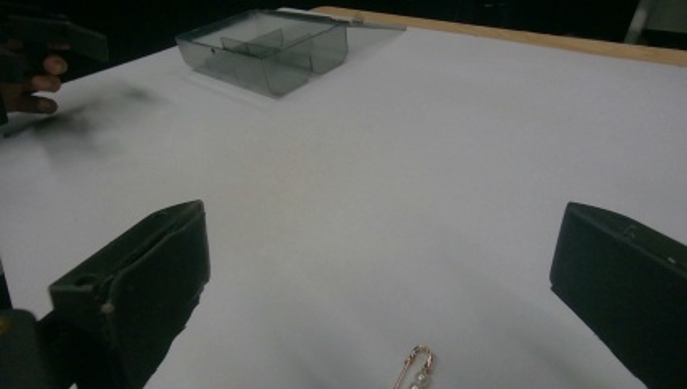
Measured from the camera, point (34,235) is 249 millimeters away.
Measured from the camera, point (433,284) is 180 millimeters away.
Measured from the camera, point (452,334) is 159 millimeters away.
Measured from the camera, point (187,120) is 356 millimeters away.
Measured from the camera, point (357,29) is 512 millimeters away.
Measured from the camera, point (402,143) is 280 millimeters away.
